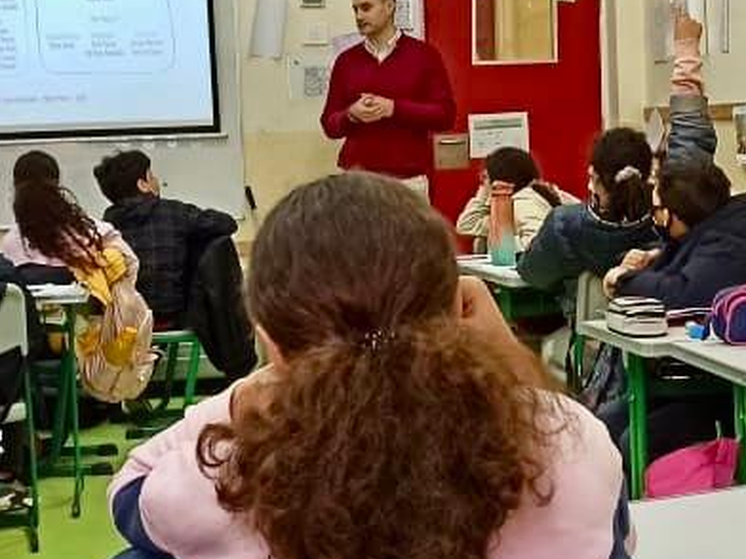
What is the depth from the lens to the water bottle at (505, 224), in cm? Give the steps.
Edges: (503, 182), (503, 265)
Physical size across the view ≈ 30.1 cm
Apparent size = 265 - 182 = 83 px
Focal length ≈ 1520 px
Distance from the camera = focal length × physical size / apparent size = 1520 × 30.1 / 83 = 551.2 cm
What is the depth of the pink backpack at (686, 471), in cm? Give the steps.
Edges: (644, 481), (738, 458)
Physical size across the view ≈ 20.6 cm
Apparent size = √((738 - 644)² + (481 - 458)²) = 97 px
Distance from the camera = focal length × physical size / apparent size = 1520 × 20.6 / 97 = 322.8 cm
